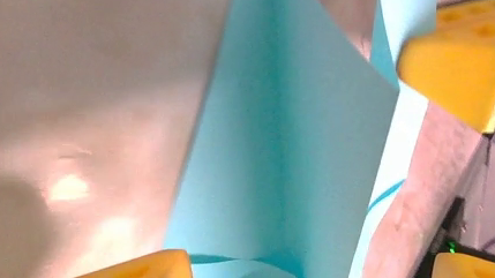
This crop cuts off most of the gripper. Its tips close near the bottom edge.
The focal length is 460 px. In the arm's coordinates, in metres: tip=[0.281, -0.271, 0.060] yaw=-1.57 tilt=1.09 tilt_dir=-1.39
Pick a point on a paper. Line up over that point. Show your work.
Paper: pixel (276, 92)
Where the gripper would land: (147, 217)
Gap right in the image ≈ 0.052 m
Gap up in the image ≈ 0.022 m
Image right, in the arm's axes = (cos(yaw), sin(yaw)) = (cos(-1.57), sin(-1.57)) = (0.001, -1.000)
Image up, in the arm's axes = (-sin(yaw), cos(yaw)) = (1.000, 0.001)
Move = gap right · image right + gap up · image up = 0.052 · (0.001, -1.000) + 0.022 · (1.000, 0.001) = (0.022, -0.052) m
New position = tip + move = (0.281, -0.271) + (0.022, -0.052) = (0.303, -0.323) m
Length of the move = √(0.022² + (-0.052)²) = 0.056 m
Lined up before moving (within 0.02 m)? 0.056 ≥ 0.02, so no
